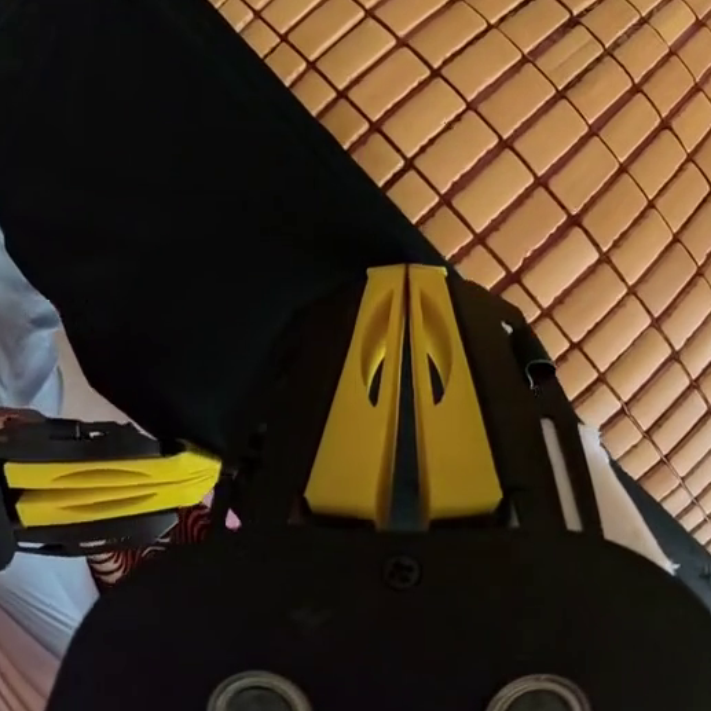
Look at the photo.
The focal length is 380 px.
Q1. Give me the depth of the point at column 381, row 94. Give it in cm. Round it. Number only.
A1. 16

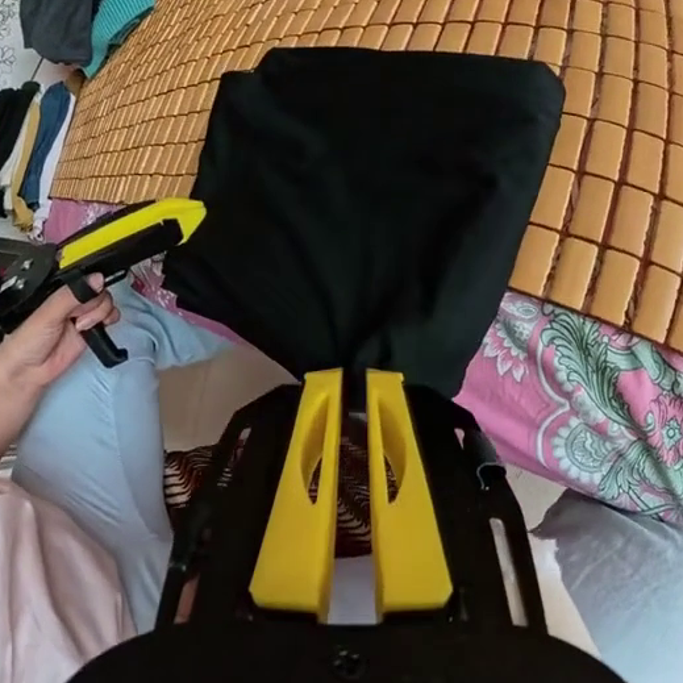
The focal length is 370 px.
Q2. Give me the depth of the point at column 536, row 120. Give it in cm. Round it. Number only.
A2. 18

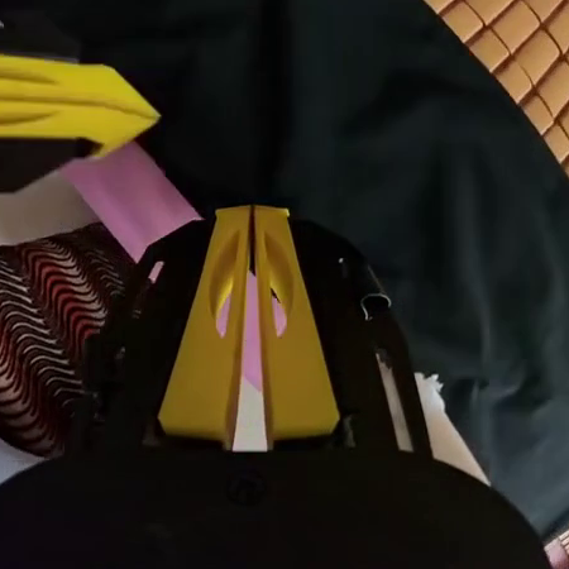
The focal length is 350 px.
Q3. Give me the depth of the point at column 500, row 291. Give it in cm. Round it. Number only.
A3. 20

